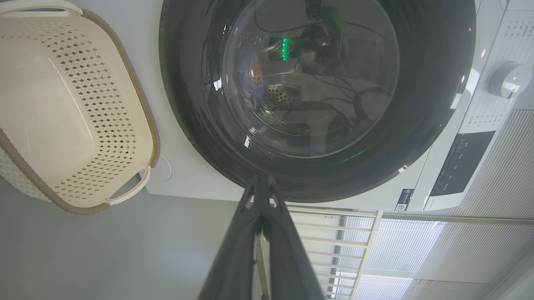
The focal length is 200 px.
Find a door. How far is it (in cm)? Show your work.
Location: (421, 137)
Endpoints: (168, 101), (452, 101)
Apparent size = 452 − 168 = 284 px
Actual size ≈ 45.7 cm
Depth = focal length × actual size / apparent size = 200 × 45.7 / 284 = 32.2 cm
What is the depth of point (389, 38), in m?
0.299
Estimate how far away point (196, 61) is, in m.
0.331
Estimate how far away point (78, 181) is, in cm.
36.5
